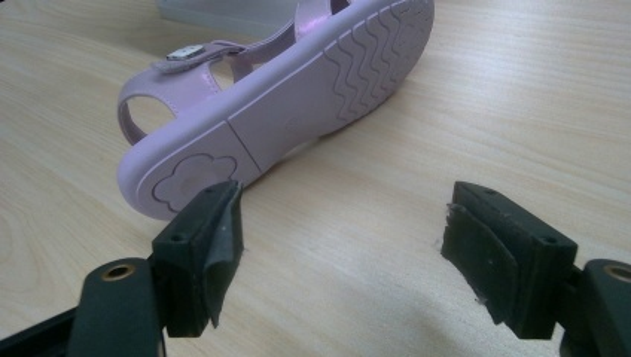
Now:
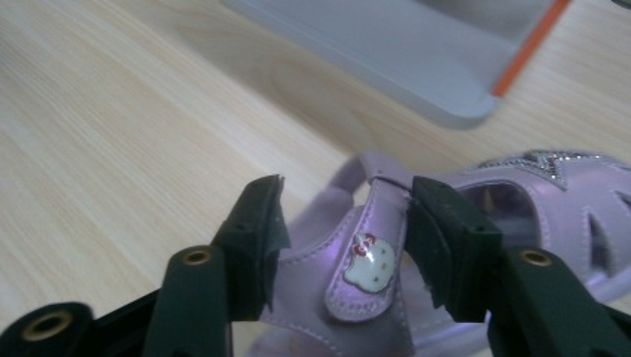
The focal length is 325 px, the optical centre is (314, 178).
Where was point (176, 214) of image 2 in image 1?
[116, 152]
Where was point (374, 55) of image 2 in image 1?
[279, 22]
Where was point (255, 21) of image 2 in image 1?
[189, 24]
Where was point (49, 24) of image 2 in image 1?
[28, 58]
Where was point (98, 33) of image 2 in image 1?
[66, 56]
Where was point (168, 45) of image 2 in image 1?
[120, 52]
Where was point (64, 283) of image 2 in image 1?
[21, 213]
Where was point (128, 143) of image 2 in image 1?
[83, 116]
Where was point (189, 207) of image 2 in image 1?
[128, 146]
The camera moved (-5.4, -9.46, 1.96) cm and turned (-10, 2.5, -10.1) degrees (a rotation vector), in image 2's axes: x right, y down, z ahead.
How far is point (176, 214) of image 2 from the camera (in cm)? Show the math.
Match in image 1: (116, 152)
Lens distortion: small
Corrected for the turn = (116, 152) rotated by (10, -2.5, 10.1) degrees = (101, 54)
Shift in y = 54 - 214 = -160 px
Pixels from centre = 54 - 178 = -124 px
Depth = (focal length × move down - pixels from centre × move ahead) / shift = (325 × (-9.46) - (-124) × 1.96) / (-160) = (-3074.5 - (-243.04)) / (-160) = -2831.46 / (-160) = 17.7 cm
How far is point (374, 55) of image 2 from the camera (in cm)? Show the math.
Match in image 1: (279, 22)
Lens distortion: small
Corrected for the turn = (279, 22) rotated by (10, -2.5, 10.1) degrees = (297, -61)
Shift in y = -61 - 55 = -116 px
Pixels from centre = -61 - 178 = -239 px
Depth = (focal length × move down - pixels from centre × move ahead) / shift = (325 × (-9.46) - (-239) × 1.96) / (-116) = (-3074.5 - (-468.44)) / (-116) = -2606.06 / (-116) = 22.5 cm
